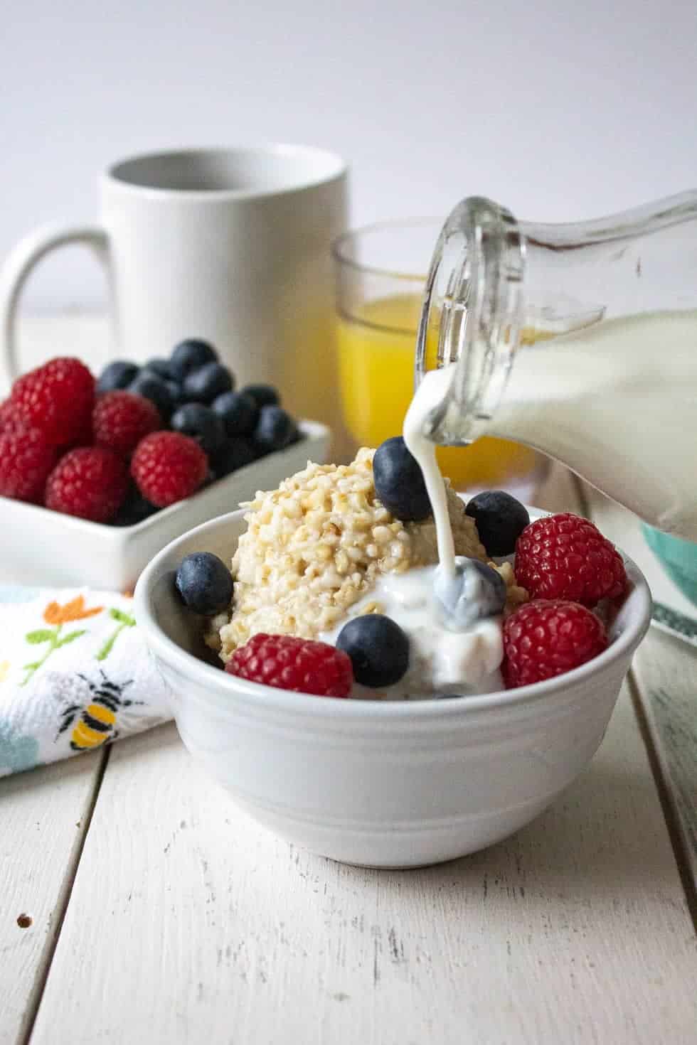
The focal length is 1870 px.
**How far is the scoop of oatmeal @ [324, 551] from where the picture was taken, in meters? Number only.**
0.451

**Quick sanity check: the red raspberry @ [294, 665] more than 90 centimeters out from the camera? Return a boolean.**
False

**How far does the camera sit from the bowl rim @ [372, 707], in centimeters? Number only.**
40.0

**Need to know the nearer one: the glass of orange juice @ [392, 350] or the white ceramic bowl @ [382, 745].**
white ceramic bowl

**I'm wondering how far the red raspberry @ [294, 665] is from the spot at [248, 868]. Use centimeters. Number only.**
6.8

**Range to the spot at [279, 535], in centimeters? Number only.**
46.2

